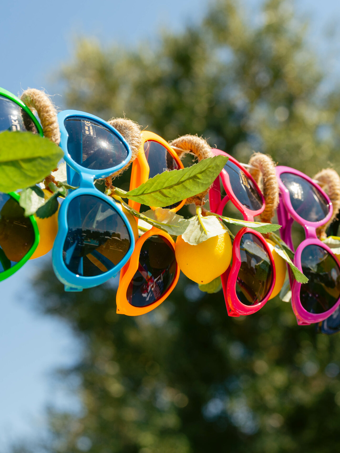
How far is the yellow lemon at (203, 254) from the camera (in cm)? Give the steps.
Opposite edges: (175, 255), (231, 255)
Physical size ≈ 6.6 cm
Apparent size = 231 − 175 = 56 px
Focal length ≈ 430 px
Depth = focal length × physical size / apparent size = 430 × 6.6 / 56 = 50.7 cm
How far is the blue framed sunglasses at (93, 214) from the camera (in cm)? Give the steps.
Opposite edges: (87, 112), (80, 291)
Physical size ≈ 17.3 cm
Apparent size = √((87 − 80)² + (291 − 112)²) = 179 px
Depth = focal length × physical size / apparent size = 430 × 17.3 / 179 = 41.6 cm
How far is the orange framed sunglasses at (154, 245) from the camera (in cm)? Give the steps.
Opposite edges: (159, 135), (138, 315)
Physical size ≈ 20.6 cm
Apparent size = √((159 − 138)² + (315 − 135)²) = 181 px
Depth = focal length × physical size / apparent size = 430 × 20.6 / 181 = 48.9 cm
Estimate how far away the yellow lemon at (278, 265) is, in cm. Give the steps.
Opposite edges: (268, 239), (272, 298)
Physical size ≈ 8.0 cm
Apparent size = √((272 − 268)² + (298 − 239)²) = 59 px
Depth = focal length × physical size / apparent size = 430 × 8.0 / 59 = 58.3 cm
